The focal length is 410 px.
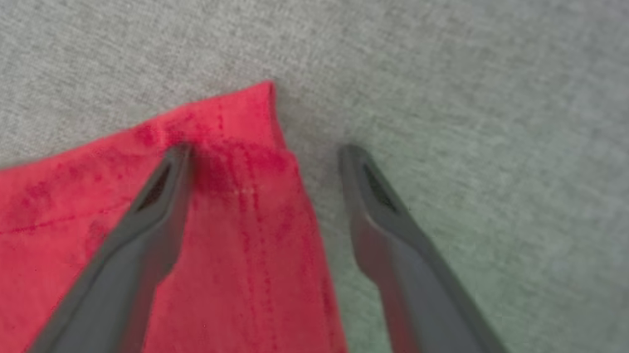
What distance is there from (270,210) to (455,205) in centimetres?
4.4

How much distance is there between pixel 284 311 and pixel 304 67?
6.3 centimetres

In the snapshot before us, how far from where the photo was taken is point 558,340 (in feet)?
0.369

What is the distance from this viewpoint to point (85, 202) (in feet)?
0.327

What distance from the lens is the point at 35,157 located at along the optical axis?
95 mm

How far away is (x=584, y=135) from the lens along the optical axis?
0.101 metres

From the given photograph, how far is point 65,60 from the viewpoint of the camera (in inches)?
3.53

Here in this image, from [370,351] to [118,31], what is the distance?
10.2cm

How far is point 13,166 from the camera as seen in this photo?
9.6 centimetres

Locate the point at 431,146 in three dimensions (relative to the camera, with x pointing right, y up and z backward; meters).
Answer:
(0.027, 0.007, -0.099)

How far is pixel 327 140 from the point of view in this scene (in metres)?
0.097

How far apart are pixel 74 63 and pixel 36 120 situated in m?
0.018

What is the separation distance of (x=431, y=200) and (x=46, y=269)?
0.102 metres

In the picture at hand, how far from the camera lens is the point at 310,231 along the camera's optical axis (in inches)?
4.04

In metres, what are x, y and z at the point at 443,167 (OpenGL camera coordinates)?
(0.030, 0.002, -0.100)

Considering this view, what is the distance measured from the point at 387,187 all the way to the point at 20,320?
0.347ft

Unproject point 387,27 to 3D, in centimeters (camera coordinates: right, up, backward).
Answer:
(1.7, 3.4, -9.2)

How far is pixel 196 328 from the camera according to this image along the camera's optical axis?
0.110 m
